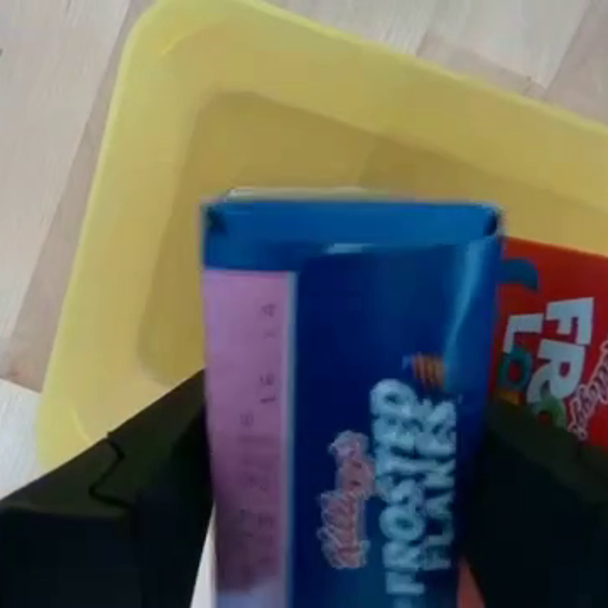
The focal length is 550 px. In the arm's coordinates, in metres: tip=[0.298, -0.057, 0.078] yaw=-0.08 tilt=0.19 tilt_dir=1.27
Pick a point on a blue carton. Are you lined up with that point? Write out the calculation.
Blue carton: pixel (350, 389)
Going straight down, the gripper lands at: (330, 394)
Offset right in the picture ≈ -0.003 m
Offset up in the picture ≈ 0.013 m
Picture right, in the arm's axes = (cos(yaw), sin(yaw)) = (cos(-0.08), sin(-0.08)) = (0.997, -0.080)
Picture up, in the arm's axes = (-sin(yaw), cos(yaw)) = (0.080, 0.997)
Move = offset right * picture right + offset up * picture up = -0.003 * (0.997, -0.080) + 0.013 * (0.080, 0.997) = (-0.002, 0.013) m
Goal = tip + move = (0.298, -0.057) + (-0.002, 0.013) = (0.296, -0.044) m
Length of the move = sqrt((-0.002)^2 + 0.013^2) = 0.013 m
Lined up (within 0.02 m)? 0.013 < 0.02, so yes
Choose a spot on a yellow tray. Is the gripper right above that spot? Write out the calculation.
Yellow tray: pixel (245, 152)
Going straight down, the gripper lands at: (330, 394)
Offset right in the picture ≈ -0.018 m
Offset up in the picture ≈ 0.054 m
Picture right, in the arm's axes = (cos(yaw), sin(yaw)) = (cos(-0.08), sin(-0.08)) = (0.997, -0.080)
Picture up, in the arm's axes = (-sin(yaw), cos(yaw)) = (0.080, 0.997)
Move = offset right * picture right + offset up * picture up = -0.018 * (0.997, -0.080) + 0.054 * (0.080, 0.997) = (-0.014, 0.055) m
Goal = tip + move = (0.298, -0.057) + (-0.014, 0.055) = (0.284, -0.002) m
Length of the move = sqrt((-0.014)^2 + 0.055^2) = 0.057 m
Lined up (within 0.02 m)? 0.057 >= 0.02, so no
